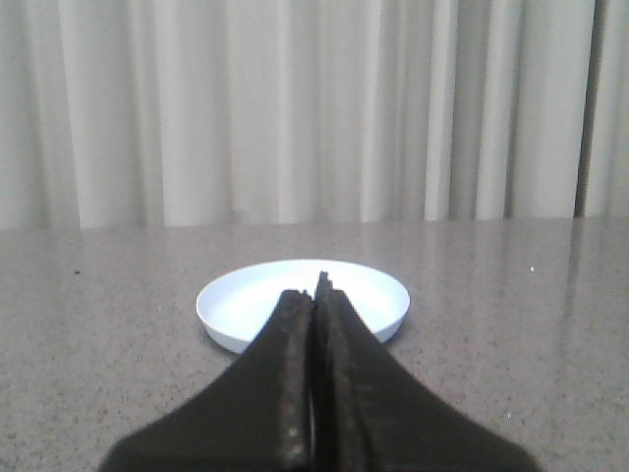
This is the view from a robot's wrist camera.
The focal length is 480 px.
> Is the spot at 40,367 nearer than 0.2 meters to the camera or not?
nope
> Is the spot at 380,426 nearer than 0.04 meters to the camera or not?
nope
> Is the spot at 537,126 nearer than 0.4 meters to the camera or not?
nope
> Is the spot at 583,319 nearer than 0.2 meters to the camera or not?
nope
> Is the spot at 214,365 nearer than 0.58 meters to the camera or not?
yep
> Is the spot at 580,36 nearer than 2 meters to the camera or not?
yep
